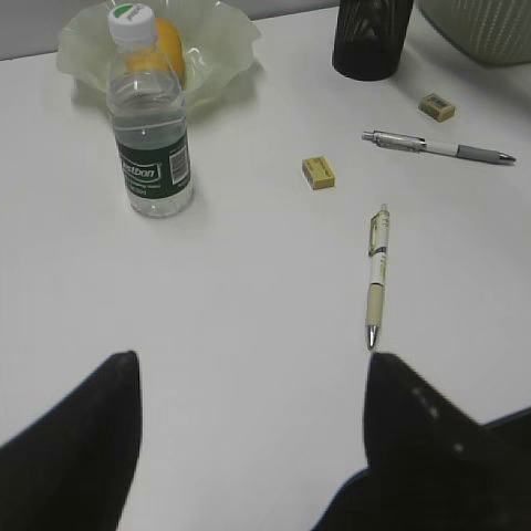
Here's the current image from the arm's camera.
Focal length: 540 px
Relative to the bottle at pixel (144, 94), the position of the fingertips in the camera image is lower.
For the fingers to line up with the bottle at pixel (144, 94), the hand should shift 7 cm left.
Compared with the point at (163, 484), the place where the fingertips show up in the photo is higher.
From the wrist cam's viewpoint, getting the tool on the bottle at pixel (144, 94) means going up.
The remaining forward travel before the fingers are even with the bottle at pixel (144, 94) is 31 cm.
